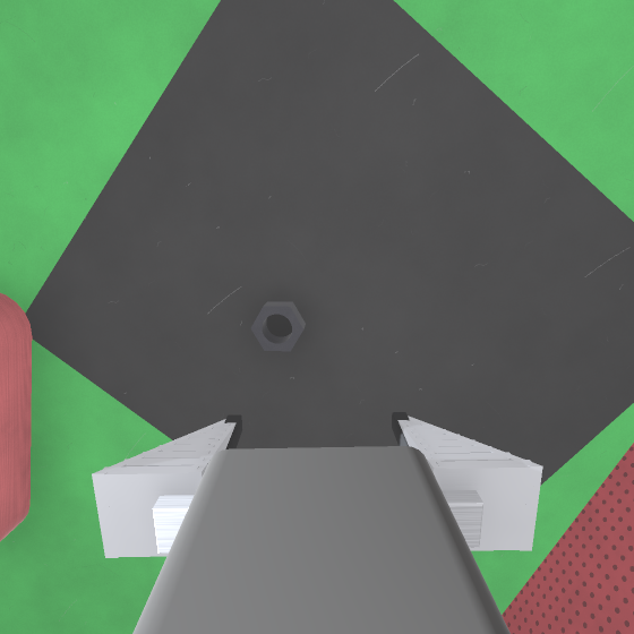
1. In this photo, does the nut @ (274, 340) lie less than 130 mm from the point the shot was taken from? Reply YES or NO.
NO
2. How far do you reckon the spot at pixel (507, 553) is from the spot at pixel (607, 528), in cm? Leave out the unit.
40.4
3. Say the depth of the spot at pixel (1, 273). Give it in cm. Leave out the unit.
23.3
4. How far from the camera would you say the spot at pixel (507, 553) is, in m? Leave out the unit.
0.258
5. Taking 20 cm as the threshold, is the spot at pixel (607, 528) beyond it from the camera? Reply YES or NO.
YES
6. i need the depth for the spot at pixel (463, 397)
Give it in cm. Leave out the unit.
23.4
